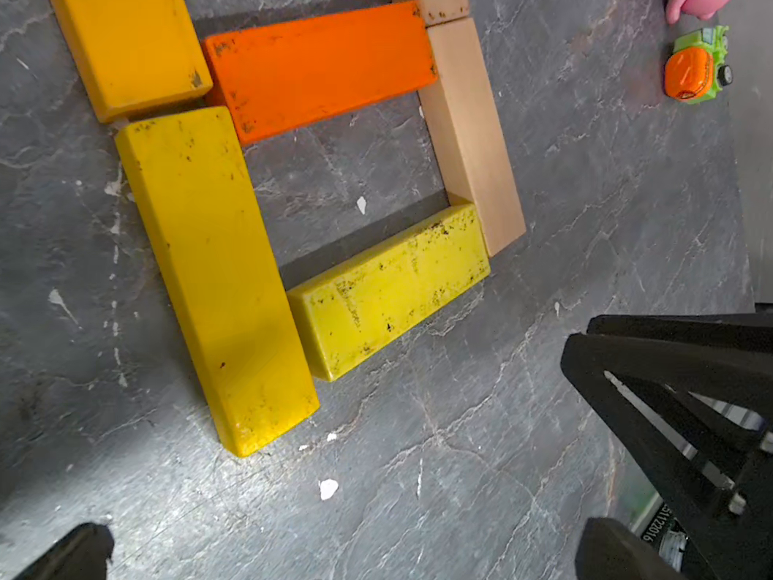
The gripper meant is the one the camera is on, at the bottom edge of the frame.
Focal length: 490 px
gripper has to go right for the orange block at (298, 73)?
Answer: no
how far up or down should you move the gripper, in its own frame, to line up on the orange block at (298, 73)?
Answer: up: 2.9 in
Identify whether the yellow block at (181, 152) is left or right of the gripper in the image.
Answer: left
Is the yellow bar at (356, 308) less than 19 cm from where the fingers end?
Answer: yes
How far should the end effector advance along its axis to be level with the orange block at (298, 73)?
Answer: 4.0 in
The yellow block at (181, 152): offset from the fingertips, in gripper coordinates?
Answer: left: 1.7 in, up: 2.3 in and forward: 2.7 in
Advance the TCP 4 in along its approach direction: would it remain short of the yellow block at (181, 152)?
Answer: no
